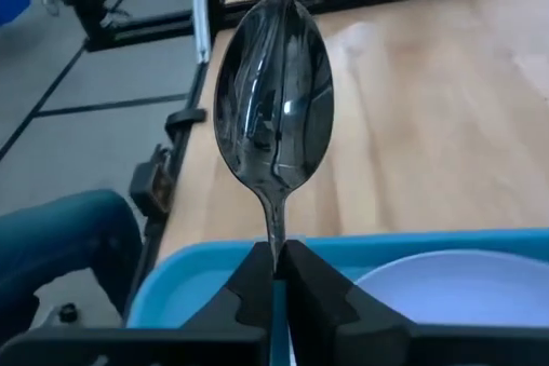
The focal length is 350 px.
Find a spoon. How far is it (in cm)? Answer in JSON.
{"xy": [273, 93], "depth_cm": 10.3}
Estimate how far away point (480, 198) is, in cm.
32.3
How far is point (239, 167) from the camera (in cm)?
10.6
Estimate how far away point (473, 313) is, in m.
0.26
